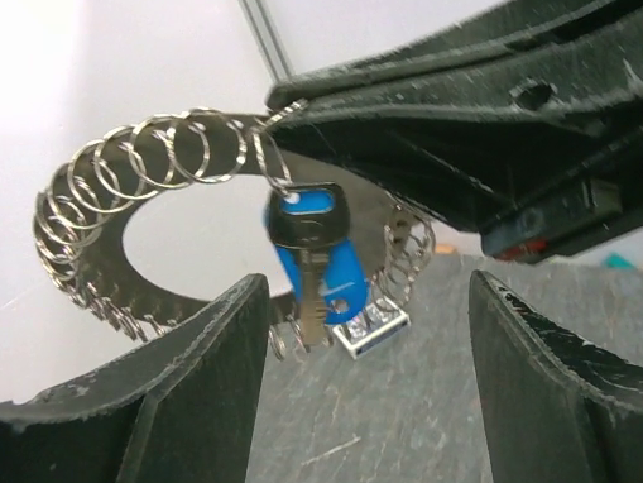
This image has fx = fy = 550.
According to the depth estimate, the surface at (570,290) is 66.8 cm from the camera.
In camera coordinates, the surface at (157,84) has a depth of 81.0 cm.
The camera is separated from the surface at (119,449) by 6.5 cm.
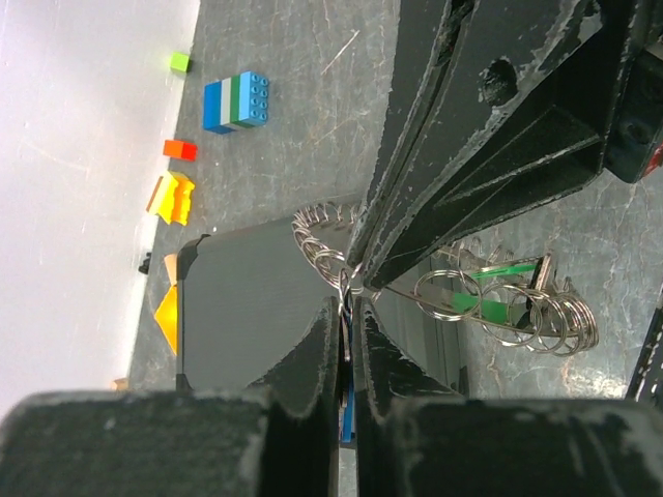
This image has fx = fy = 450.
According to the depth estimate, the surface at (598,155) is 12.2 cm from the camera.
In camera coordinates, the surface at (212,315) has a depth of 51.4 cm.
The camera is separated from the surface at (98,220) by 73.2 cm.
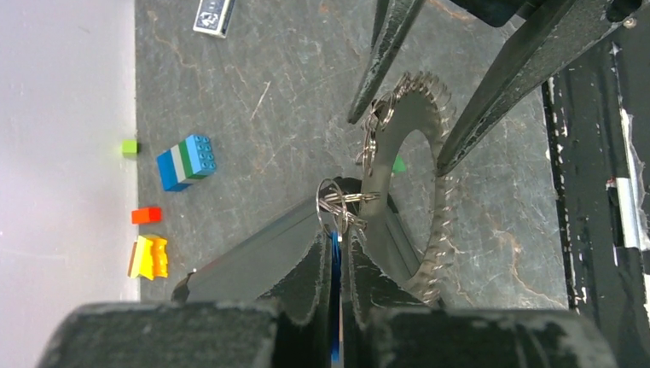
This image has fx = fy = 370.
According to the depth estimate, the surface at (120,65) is 75.7 cm from the camera.
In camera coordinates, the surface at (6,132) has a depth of 59.2 cm.
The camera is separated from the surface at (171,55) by 70.1 cm.
